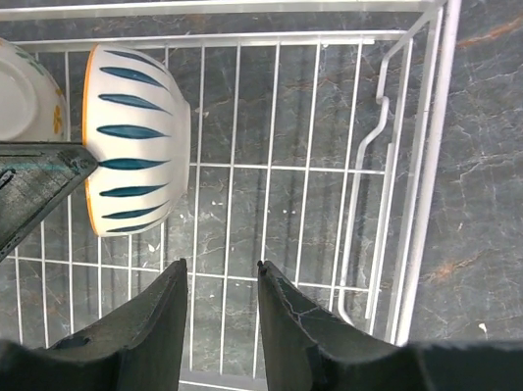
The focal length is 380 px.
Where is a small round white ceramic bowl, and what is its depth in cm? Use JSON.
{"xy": [135, 111], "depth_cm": 18.5}
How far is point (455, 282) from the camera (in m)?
0.305
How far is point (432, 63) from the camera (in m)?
0.185
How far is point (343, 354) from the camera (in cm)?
6.5
